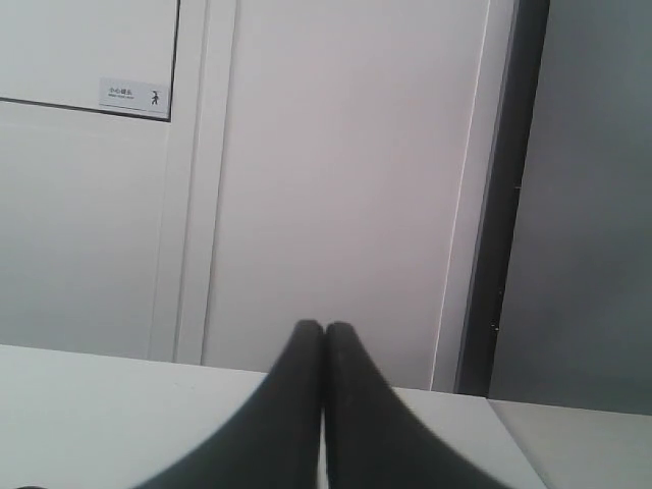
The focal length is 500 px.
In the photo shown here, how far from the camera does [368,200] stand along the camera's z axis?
829 mm

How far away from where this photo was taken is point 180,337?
85.0cm

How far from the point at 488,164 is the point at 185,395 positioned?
0.574 metres

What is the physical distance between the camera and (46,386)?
2.144ft

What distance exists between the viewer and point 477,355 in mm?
842

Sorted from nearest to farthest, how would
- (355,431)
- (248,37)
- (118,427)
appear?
1. (355,431)
2. (118,427)
3. (248,37)

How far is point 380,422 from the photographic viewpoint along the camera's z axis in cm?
7.4

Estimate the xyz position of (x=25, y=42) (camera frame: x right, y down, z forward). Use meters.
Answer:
(-0.479, -0.289, 0.813)

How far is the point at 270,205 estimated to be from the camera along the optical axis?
830 mm

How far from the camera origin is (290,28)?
2.650 feet

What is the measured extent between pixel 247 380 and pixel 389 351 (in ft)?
0.831

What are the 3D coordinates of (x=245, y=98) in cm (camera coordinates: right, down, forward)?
(-12.9, -20.2, 81.7)

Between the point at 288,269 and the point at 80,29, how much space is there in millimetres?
510

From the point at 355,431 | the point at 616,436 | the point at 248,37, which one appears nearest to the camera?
the point at 355,431

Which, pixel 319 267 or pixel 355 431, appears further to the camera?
pixel 319 267

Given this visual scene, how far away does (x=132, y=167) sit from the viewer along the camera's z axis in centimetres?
82.6

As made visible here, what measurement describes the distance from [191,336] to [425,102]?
549 mm

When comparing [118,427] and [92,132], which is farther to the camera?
[92,132]

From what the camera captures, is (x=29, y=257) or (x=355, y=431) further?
(x=29, y=257)

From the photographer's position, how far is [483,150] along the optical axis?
0.825m

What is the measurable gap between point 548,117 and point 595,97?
0.256ft

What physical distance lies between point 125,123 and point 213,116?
0.142 m

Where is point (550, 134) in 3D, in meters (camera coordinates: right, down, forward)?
(0.365, -0.141, 0.817)
